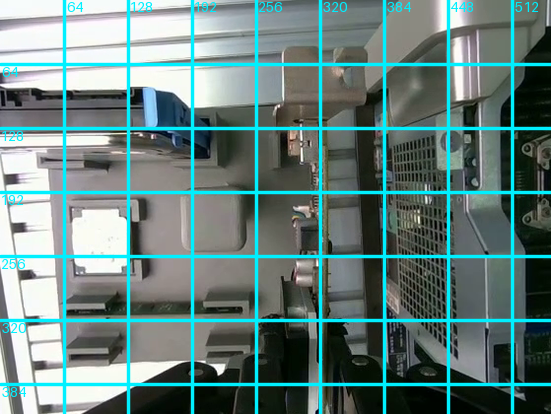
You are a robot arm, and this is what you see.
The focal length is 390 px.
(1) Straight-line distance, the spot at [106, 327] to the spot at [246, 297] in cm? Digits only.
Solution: 12.2
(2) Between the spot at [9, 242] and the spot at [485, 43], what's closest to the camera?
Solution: spot at [485, 43]
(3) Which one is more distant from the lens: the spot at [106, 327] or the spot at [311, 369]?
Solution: spot at [106, 327]
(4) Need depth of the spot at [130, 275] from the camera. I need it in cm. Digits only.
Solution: 30.8
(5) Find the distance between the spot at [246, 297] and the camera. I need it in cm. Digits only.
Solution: 30.6
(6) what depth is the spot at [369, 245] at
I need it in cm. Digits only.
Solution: 30.6
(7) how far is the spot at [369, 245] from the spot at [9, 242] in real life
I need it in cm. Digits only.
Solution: 29.6
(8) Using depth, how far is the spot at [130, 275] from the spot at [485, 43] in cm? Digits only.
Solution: 27.8
